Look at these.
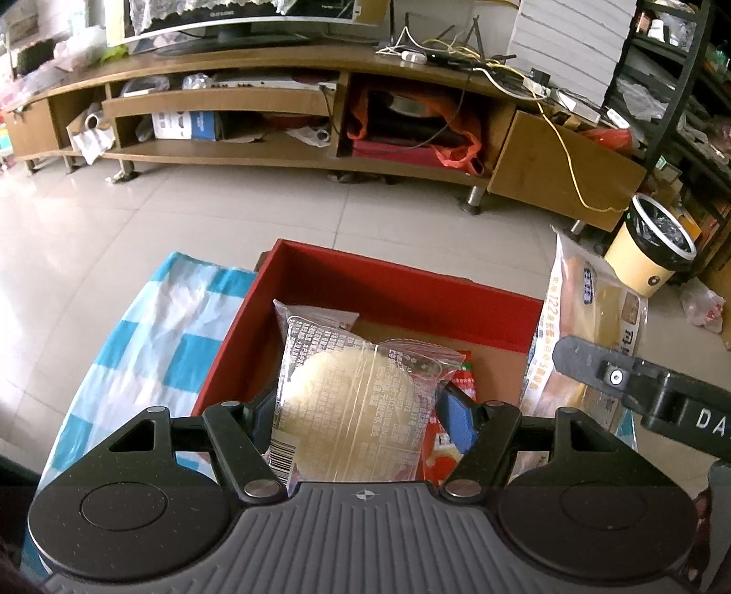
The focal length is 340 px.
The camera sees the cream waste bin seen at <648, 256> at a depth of 68cm.
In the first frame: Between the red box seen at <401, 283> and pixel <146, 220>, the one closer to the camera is the red box seen at <401, 283>.
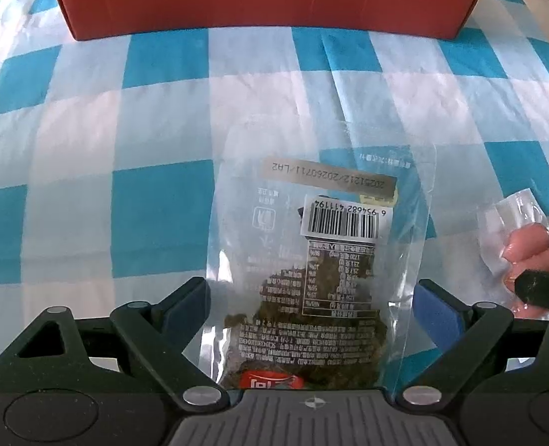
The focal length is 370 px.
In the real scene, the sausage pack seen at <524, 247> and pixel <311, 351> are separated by 12cm, point to point.
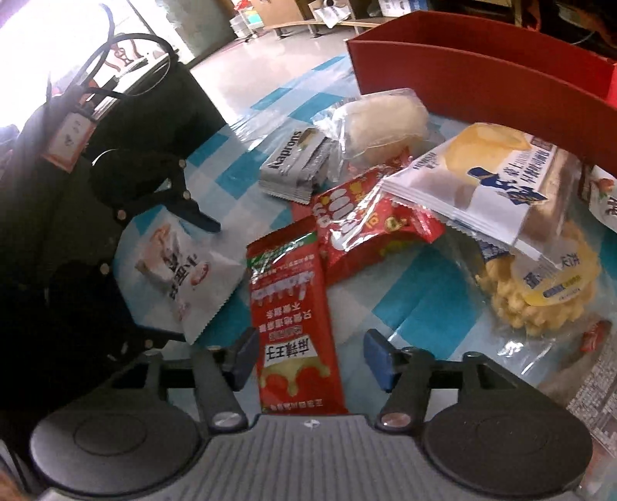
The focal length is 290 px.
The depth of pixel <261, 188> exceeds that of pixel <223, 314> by 3cm.
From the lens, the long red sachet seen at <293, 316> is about 17cm away.
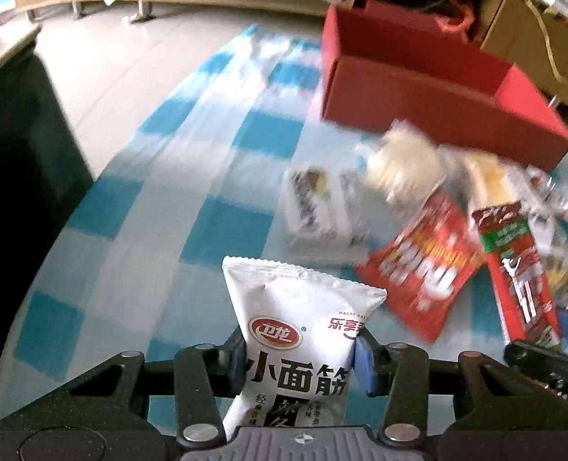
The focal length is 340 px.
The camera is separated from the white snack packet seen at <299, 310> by 13cm.
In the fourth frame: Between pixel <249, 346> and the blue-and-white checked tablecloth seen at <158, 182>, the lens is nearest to pixel <249, 346>.
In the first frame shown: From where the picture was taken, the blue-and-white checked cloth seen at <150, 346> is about 27cm away.
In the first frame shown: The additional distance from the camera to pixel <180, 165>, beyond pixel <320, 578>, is 90cm.
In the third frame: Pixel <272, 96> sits 34cm from the camera.
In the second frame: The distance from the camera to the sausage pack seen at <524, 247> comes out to 16cm.
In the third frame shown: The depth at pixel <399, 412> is 6cm.
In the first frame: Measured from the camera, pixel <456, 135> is 78cm away.
